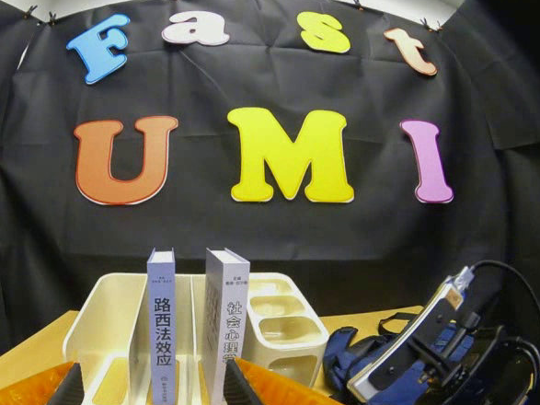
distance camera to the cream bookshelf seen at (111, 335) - 41 cm
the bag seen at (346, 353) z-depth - 46 cm
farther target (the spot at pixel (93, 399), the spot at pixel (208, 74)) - the spot at pixel (208, 74)
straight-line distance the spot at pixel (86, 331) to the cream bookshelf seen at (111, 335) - 11 cm
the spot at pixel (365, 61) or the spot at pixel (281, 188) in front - the spot at pixel (281, 188)
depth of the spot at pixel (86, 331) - 32 cm
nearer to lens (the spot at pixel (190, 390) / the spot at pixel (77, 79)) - the spot at pixel (190, 390)
